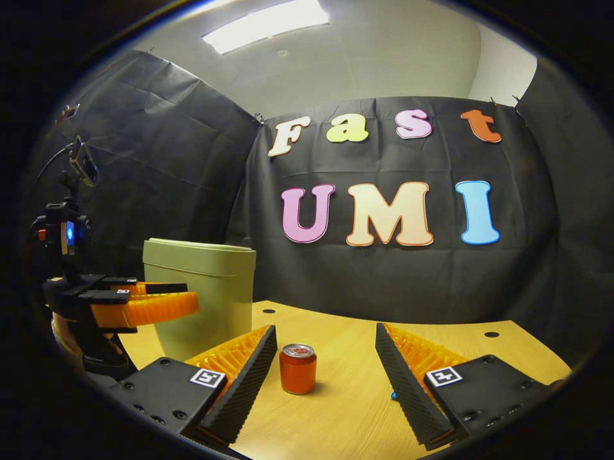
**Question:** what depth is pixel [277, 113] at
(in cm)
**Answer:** 134.4

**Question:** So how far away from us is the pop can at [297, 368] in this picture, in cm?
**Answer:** 25.9

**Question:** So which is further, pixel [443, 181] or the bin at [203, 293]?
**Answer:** pixel [443, 181]

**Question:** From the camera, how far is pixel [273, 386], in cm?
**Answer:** 27.6

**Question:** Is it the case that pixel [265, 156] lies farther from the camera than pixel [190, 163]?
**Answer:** Yes.

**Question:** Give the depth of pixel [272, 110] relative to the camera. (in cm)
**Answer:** 136.9

